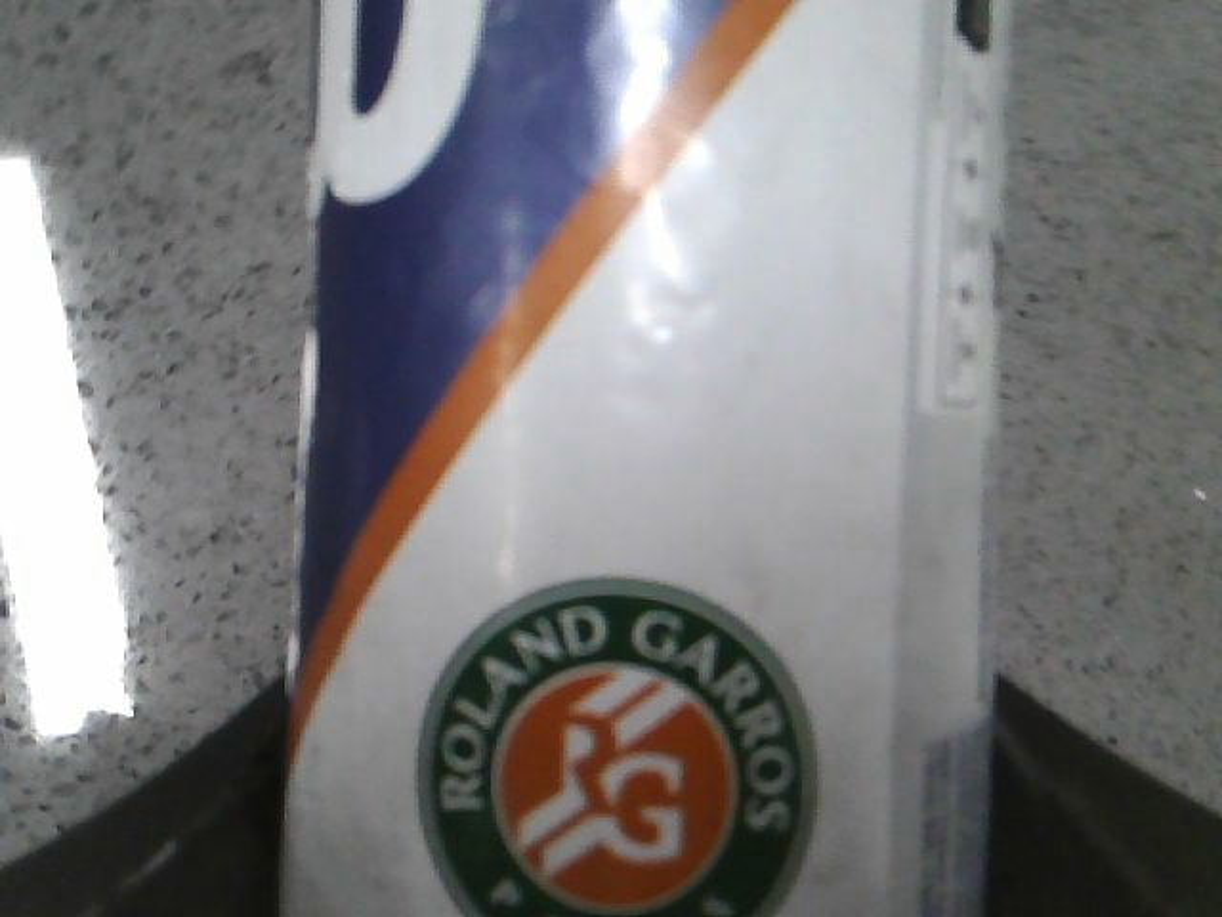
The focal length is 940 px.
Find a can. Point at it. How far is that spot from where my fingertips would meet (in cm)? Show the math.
Where the fingertips would meet: at (629, 694), depth ≈ 11.7 cm
Can: at (642, 648), depth ≈ 7.7 cm
Ahead = object depth - fingertip depth = 7.7 - 11.7 = -4.0 cm
Right of the fingertips ≈ 0.0 cm
Down from the fingertips ≈ -1.4 cm
Total distance = √(ahead² + right² + down²) = √((-4.0)² + 0.0² + (-1.4)²) = 4.2 cm
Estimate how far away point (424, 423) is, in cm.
7.9
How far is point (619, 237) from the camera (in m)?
0.076
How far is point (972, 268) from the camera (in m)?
0.083
